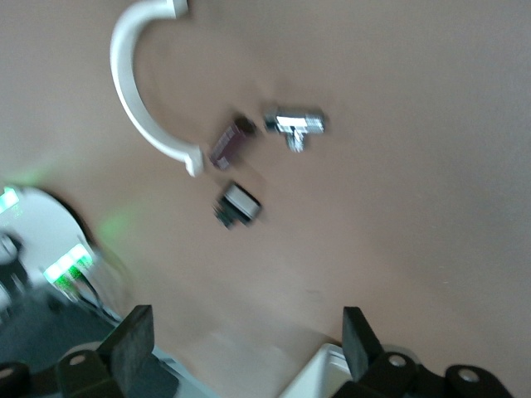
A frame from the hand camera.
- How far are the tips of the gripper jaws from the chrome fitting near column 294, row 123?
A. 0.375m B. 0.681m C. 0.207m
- C. 0.207m
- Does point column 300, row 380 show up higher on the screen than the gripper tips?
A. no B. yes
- A. no
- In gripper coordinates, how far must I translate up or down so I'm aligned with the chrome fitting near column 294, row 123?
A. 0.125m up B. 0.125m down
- A. 0.125m up
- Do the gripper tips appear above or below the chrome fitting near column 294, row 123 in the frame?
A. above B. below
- B. below
